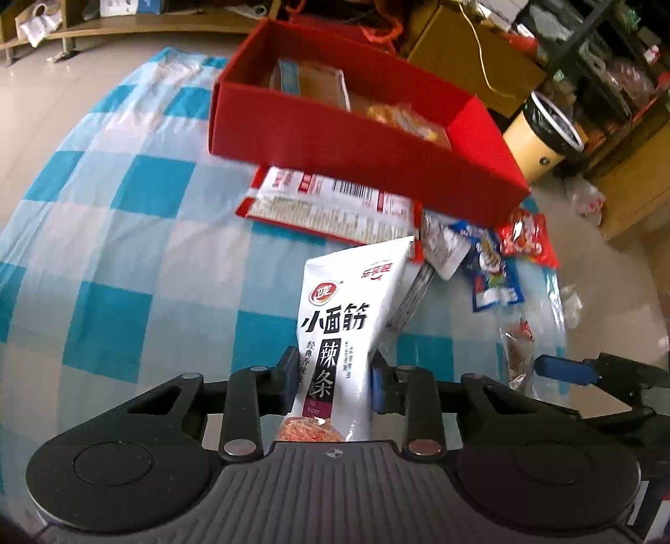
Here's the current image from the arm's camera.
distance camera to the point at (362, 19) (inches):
25.9
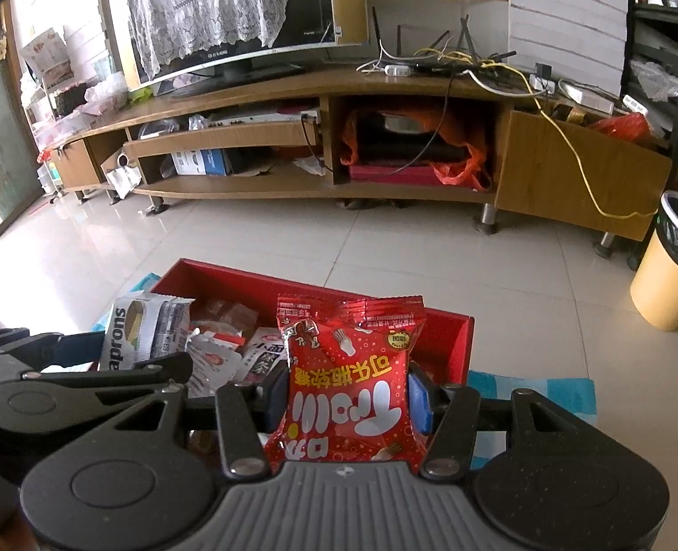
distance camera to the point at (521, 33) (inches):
25.9
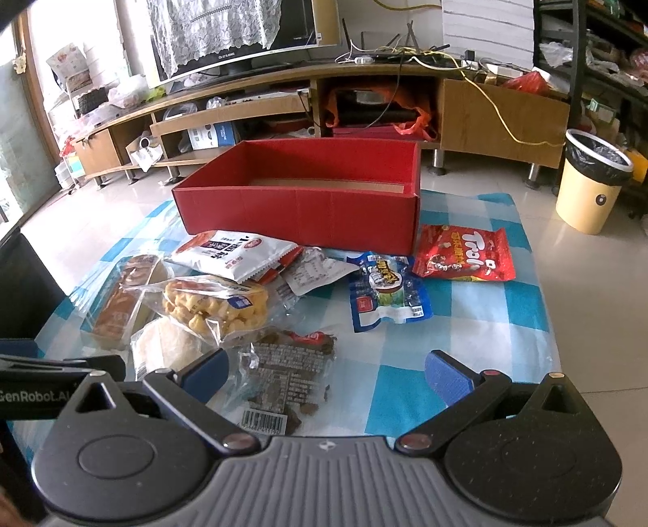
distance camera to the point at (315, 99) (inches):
33.1
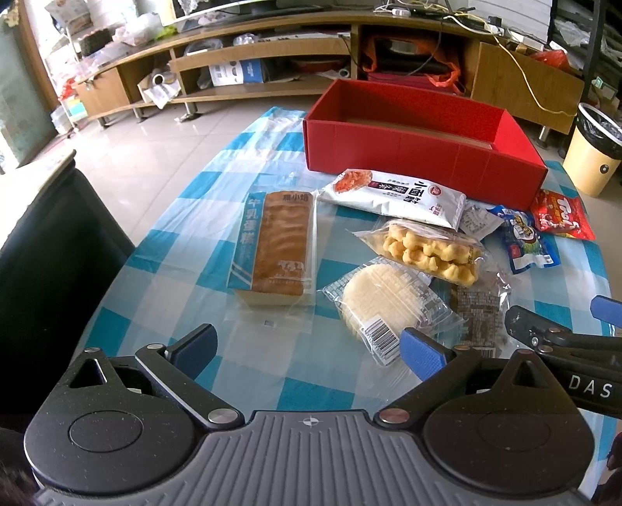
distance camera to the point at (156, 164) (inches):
37.0
